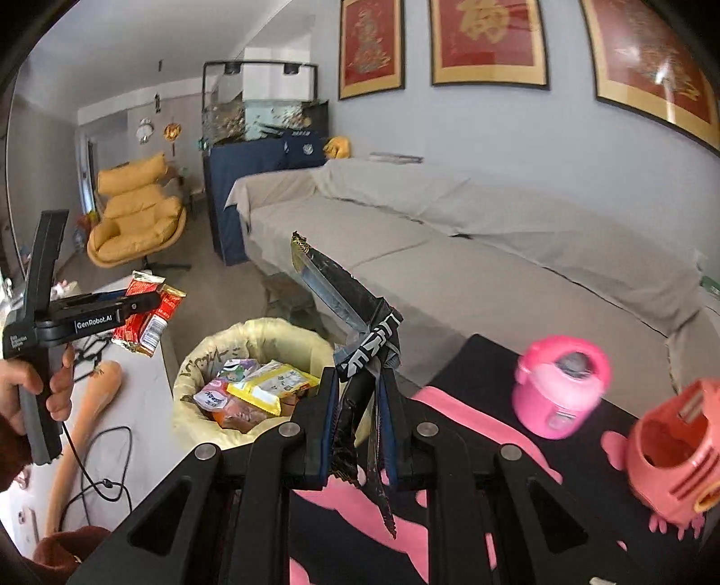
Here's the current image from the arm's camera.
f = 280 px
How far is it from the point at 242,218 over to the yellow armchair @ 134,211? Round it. ~99 cm
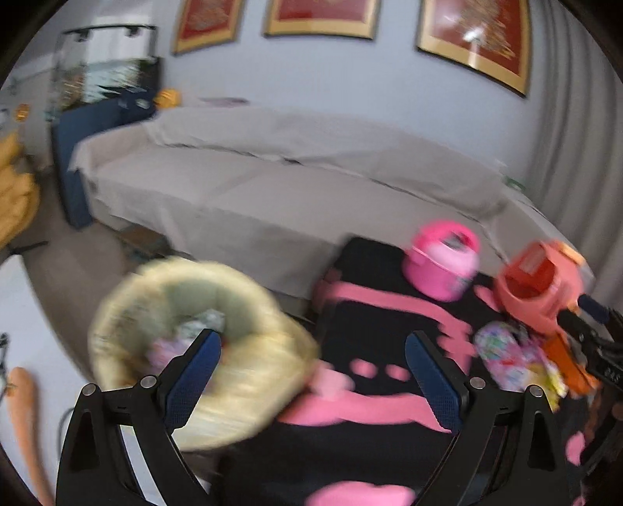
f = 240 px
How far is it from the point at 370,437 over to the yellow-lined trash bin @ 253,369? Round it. ~13 cm
